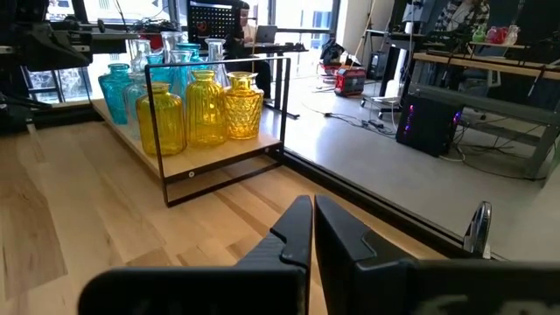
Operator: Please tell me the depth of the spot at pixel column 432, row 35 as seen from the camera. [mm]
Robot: 2833 millimetres.
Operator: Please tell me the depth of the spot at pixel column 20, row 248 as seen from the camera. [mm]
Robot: 292 millimetres.
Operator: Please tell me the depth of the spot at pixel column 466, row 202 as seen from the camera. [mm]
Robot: 2039 millimetres.
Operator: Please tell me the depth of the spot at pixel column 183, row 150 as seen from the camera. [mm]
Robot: 417 millimetres.
